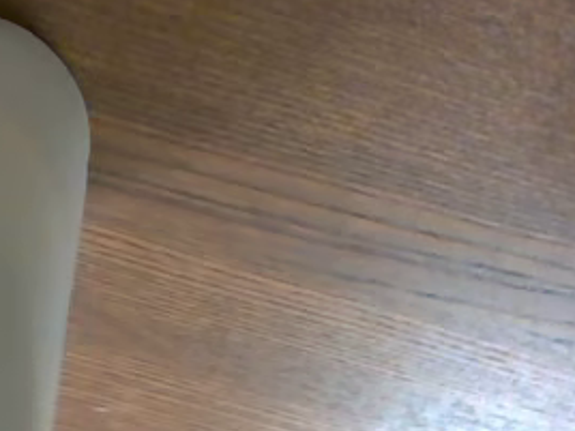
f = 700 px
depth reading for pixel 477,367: 256 millimeters
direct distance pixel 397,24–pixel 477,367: 123 millimeters
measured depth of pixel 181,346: 238 millimeters
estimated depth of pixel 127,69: 204 millimeters
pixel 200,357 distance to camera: 240 millimeters
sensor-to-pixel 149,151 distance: 213 millimeters
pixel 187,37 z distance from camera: 204 millimeters
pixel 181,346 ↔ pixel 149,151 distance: 70 millimeters
